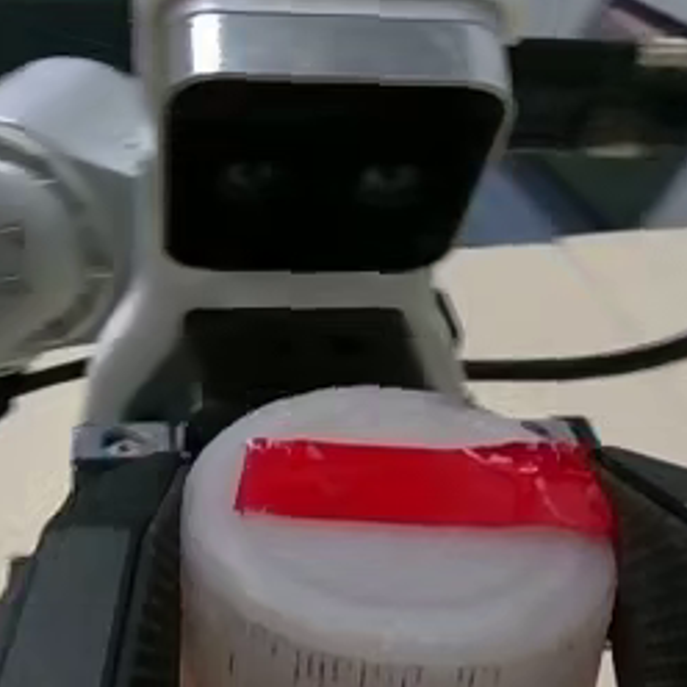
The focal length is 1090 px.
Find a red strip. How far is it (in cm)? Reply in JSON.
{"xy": [516, 486], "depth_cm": 9.3}
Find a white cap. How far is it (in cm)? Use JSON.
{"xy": [391, 680], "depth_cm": 8.1}
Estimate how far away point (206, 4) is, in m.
0.122
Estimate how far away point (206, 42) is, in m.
0.120
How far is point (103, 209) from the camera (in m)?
0.239
